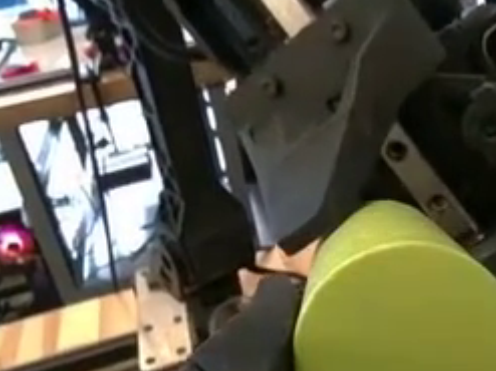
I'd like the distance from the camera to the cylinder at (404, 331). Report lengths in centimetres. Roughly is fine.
8
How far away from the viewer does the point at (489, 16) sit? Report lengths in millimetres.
198
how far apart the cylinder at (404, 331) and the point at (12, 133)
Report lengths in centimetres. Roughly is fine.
183
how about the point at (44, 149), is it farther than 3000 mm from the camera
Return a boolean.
False
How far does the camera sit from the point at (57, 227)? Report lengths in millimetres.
1934
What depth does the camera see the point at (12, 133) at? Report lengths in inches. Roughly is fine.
71
